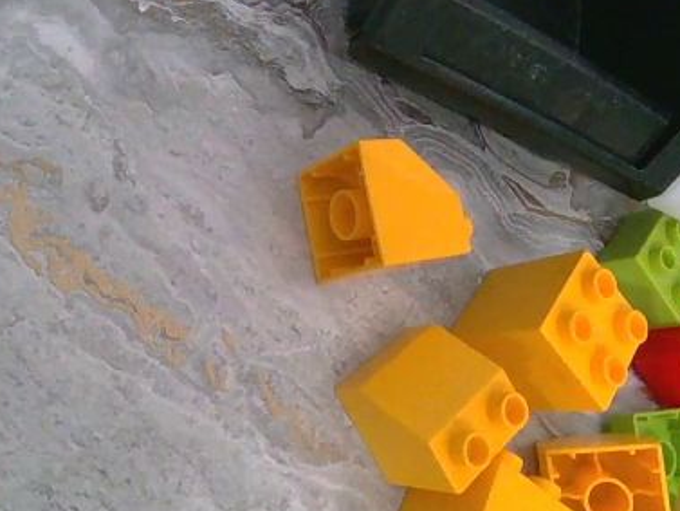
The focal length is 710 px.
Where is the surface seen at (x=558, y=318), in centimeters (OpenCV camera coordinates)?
(5.7, 1.6, 18.8)

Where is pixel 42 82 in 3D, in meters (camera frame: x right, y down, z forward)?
(-0.071, -0.041, 0.164)

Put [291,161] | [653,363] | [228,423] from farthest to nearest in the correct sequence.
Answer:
[653,363] > [291,161] > [228,423]

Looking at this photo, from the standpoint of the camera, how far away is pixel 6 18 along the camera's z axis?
0.162 metres

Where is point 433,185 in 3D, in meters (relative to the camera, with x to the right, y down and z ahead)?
(0.024, -0.018, 0.181)

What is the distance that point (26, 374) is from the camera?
0.151 metres

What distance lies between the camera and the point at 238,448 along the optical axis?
0.175 meters

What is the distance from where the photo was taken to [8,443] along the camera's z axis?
0.147 m

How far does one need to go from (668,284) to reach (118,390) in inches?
7.40

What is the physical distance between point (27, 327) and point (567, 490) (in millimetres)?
158

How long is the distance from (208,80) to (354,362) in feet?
0.283

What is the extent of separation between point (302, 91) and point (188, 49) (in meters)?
0.035

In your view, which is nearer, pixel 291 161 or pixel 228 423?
pixel 228 423

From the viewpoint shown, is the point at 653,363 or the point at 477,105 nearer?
the point at 477,105

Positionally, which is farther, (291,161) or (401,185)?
(291,161)

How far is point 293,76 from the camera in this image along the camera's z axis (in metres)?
0.203

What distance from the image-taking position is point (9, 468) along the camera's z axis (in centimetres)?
14.6

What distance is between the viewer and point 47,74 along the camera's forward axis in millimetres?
165

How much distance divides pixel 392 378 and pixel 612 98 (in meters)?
0.106

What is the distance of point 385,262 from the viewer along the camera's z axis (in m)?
0.169

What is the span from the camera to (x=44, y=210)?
159 mm

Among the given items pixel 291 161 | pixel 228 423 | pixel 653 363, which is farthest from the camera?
pixel 653 363

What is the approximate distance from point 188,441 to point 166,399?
0.011 m
